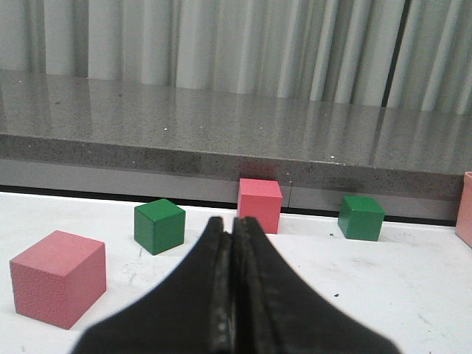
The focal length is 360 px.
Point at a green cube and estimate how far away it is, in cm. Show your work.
Location: (361, 216)
Edge pixels: (339, 216), (383, 220)
Apparent size = sqrt((383 - 339)**2 + (220 - 216)**2) = 44 px
Physical size ~ 6.4 cm
Depth = focal length * physical size / apparent size = 360 * 6.4 / 44 = 52.4 cm
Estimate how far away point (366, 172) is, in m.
0.573
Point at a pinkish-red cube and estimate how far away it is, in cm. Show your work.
Location: (259, 204)
Edge pixels: (237, 204), (280, 207)
Apparent size = sqrt((280 - 237)**2 + (207 - 204)**2) = 43 px
Physical size ~ 6.1 cm
Depth = focal length * physical size / apparent size = 360 * 6.1 / 43 = 51.1 cm
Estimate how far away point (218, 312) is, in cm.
6.6
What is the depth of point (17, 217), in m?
0.511
